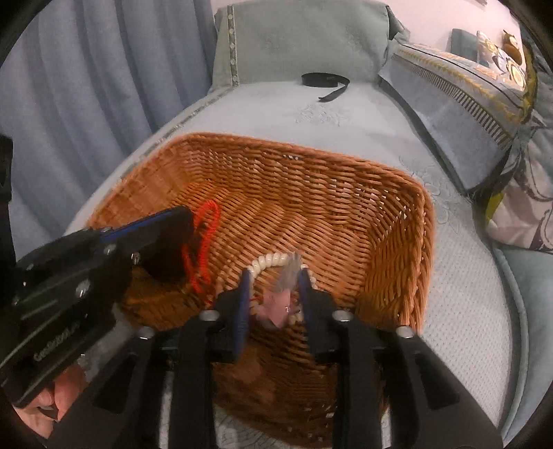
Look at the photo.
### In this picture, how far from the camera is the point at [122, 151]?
50.6 centimeters

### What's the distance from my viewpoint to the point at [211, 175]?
25.4 centimeters

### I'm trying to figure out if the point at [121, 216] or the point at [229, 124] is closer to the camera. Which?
the point at [121, 216]

